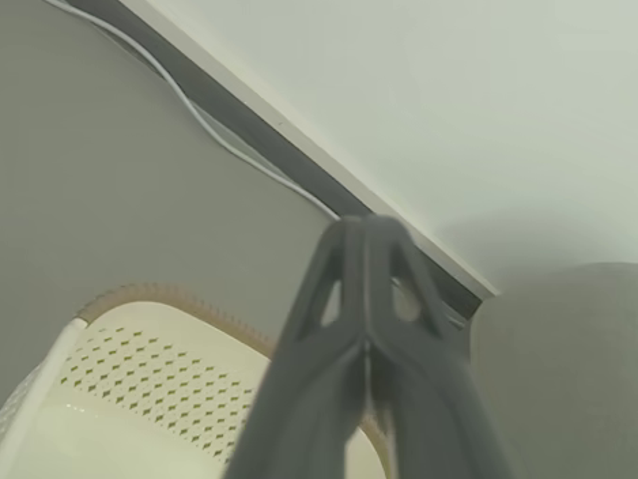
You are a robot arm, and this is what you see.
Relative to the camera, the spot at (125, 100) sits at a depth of 0.764m.
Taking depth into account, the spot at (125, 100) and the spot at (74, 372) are 0.344m apart.
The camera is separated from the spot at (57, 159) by 0.668m.
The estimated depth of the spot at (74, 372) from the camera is 0.541m.
